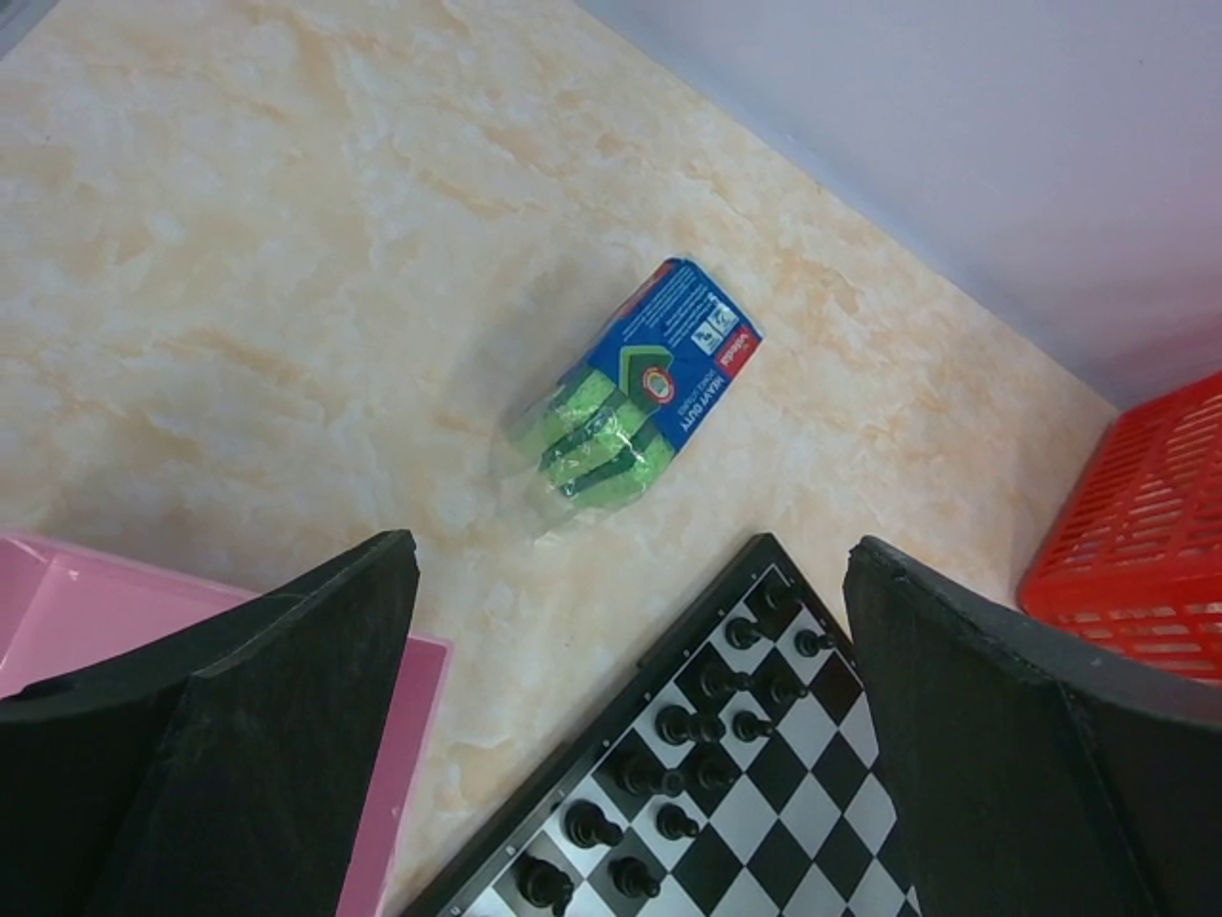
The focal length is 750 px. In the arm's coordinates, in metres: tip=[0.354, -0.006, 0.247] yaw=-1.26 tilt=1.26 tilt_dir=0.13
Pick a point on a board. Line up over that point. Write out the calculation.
Board: pixel (791, 830)
Going straight down, the gripper lands at: (425, 634)
Gap right in the image ≈ 0.215 m
Gap up in the image ≈ -0.087 m
Image right, in the arm's axes = (cos(yaw), sin(yaw)) = (cos(-1.26), sin(-1.26)) = (0.306, -0.952)
Image up, in the arm's axes = (-sin(yaw), cos(yaw)) = (0.952, 0.306)
Move = gap right * image right + gap up * image up = 0.215 * (0.306, -0.952) + (-0.087) * (0.952, 0.306) = (-0.017, -0.231) m
Goal = tip + move = (0.354, -0.006) + (-0.017, -0.231) = (0.337, -0.237) m
Distance to move = sqrt((-0.017)^2 + (-0.231)^2) = 0.232 m
Lined up before the move (within 0.02 m)? 0.232 >= 0.02, so no
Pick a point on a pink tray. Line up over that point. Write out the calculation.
Pink tray: pixel (79, 606)
Going straight down, the gripper lands at: (425, 634)
Gap right in the image ≈ -0.120 m
Gap up in the image ≈ 0.010 m
Image right, in the arm's axes = (cos(yaw), sin(yaw)) = (cos(-1.26), sin(-1.26)) = (0.306, -0.952)
Image up, in the arm's axes = (-sin(yaw), cos(yaw)) = (0.952, 0.306)
Move = gap right * image right + gap up * image up = -0.120 * (0.306, -0.952) + 0.010 * (0.952, 0.306) = (-0.027, 0.117) m
Goal = tip + move = (0.354, -0.006) + (-0.027, 0.117) = (0.327, 0.111) m
Distance to move = sqrt((-0.027)^2 + 0.117^2) = 0.120 m
Lined up before the move (within 0.02 m)? 0.120 >= 0.02, so no
